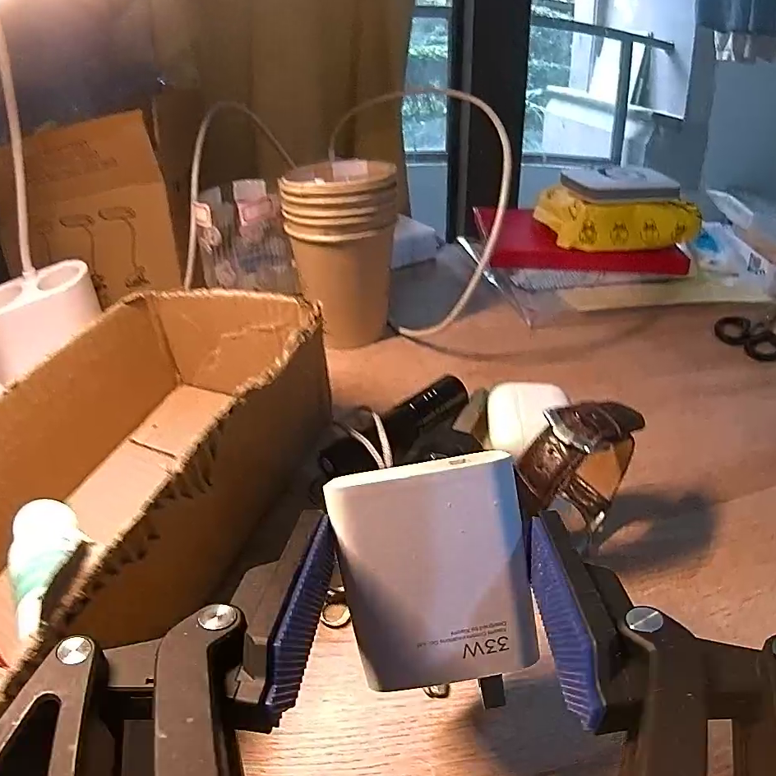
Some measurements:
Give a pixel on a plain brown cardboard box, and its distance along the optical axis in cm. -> (124, 376), 24.7 centimetres
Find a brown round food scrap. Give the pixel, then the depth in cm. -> I'd need a view that shows the brown round food scrap, and this one doesn't.
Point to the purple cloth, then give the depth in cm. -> This photo doesn't show any purple cloth.
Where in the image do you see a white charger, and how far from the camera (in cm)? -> (436, 561), 11.2 centimetres
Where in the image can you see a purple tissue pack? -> I don't see the purple tissue pack anywhere in the frame.
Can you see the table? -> yes
